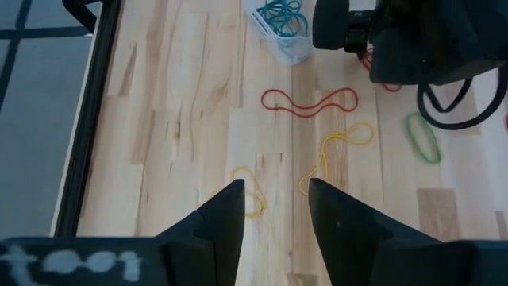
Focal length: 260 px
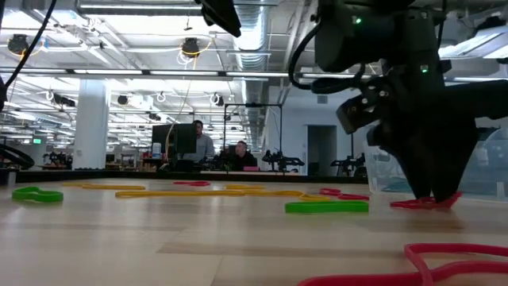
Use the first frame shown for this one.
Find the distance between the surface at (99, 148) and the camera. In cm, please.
41.7

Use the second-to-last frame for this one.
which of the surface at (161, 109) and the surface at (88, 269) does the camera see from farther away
surface at (161, 109)

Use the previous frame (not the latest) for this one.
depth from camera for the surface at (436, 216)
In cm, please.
32.9

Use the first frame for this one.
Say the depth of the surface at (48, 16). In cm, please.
164.7

